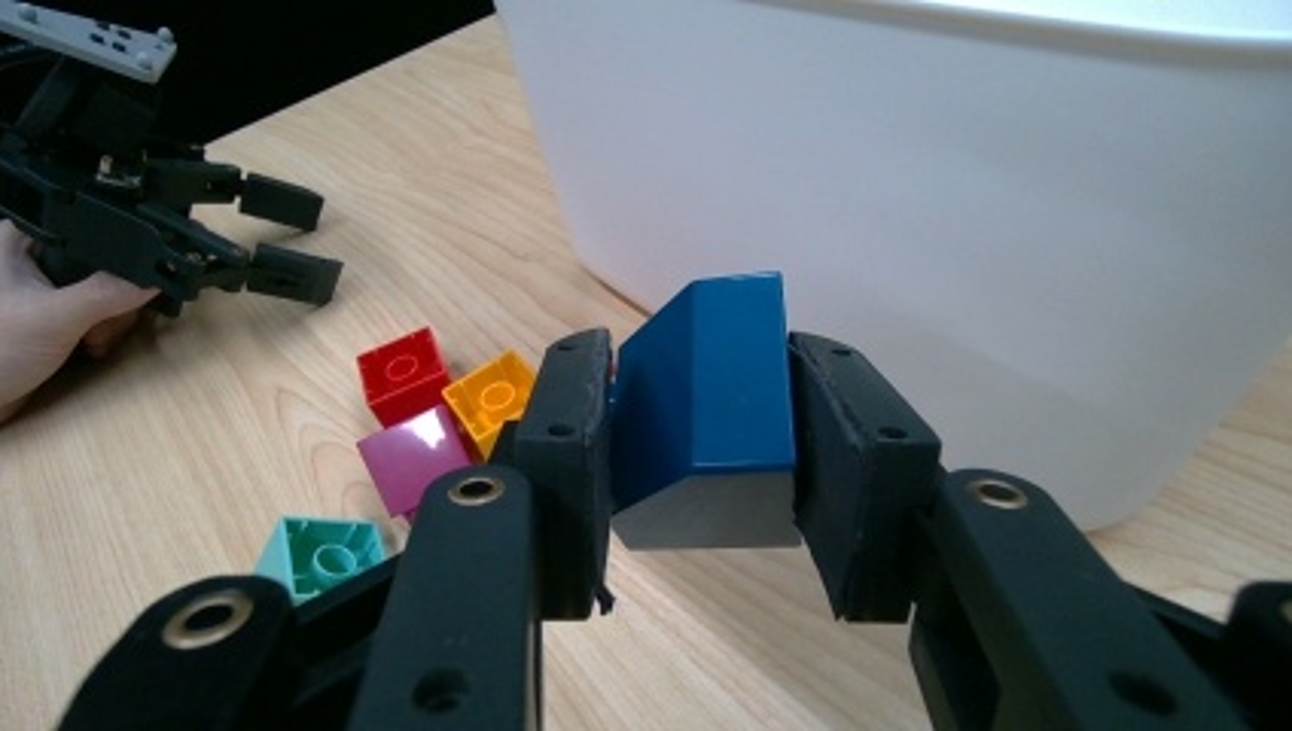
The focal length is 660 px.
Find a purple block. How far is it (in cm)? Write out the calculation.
Location: (415, 449)
Endpoints: (374, 482), (460, 443)
Apparent size = √((460 − 374)² + (482 − 443)²) = 94 px
Real size ≈ 3.1 cm
Depth = focal length × real size / apparent size = 660 × 3.1 / 94 = 21.8 cm
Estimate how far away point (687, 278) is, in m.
0.236
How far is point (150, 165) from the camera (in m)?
0.319
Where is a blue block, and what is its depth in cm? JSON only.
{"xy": [702, 412], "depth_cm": 8.8}
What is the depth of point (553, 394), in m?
0.086
